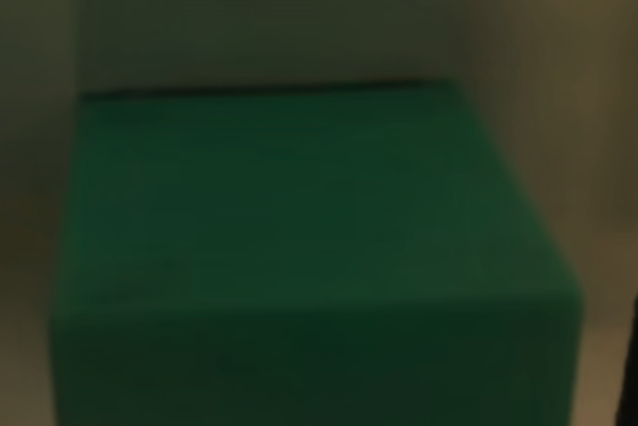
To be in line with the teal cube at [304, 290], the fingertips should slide 4 millimeters to the right.
